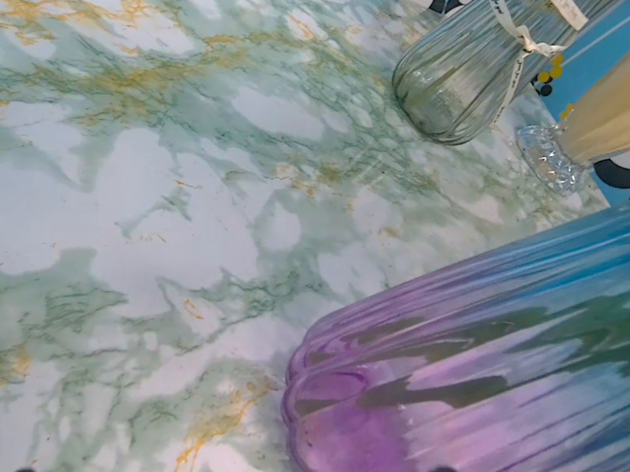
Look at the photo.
> Which is farther from the spot the photo was taken from, the point at (x=568, y=155) or the vase located at (x=540, y=379)? Return JSON.
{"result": "point at (x=568, y=155)"}
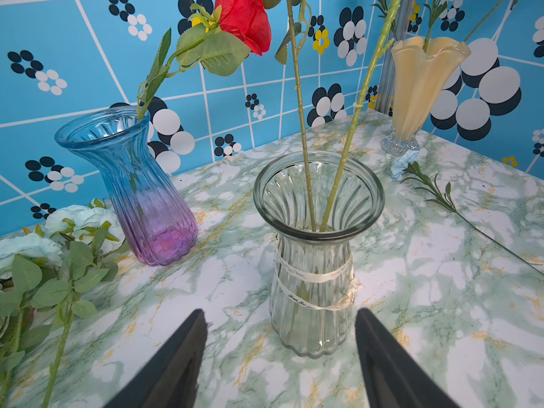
> Which is farther from the spot the photo was taken from, the yellow vase located at (x=422, y=81) or the point at (x=344, y=392)? Return JSON.
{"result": "yellow vase located at (x=422, y=81)"}
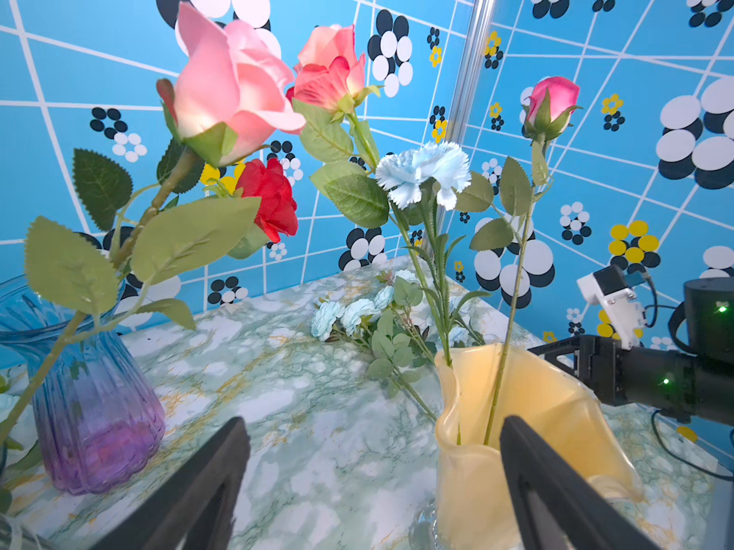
> Which is farther from the spot the photo was taken from, the point at (x=615, y=178) or the pale blue ruffled carnation located at (x=423, y=173)? Return JSON.
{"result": "point at (x=615, y=178)"}
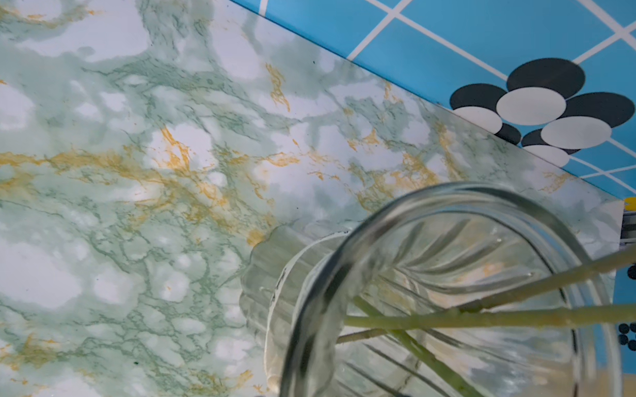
> Which is farther from the spot the photo was taken from, the point at (x=449, y=120) or the point at (x=8, y=184)? Return JSON.
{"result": "point at (x=449, y=120)"}
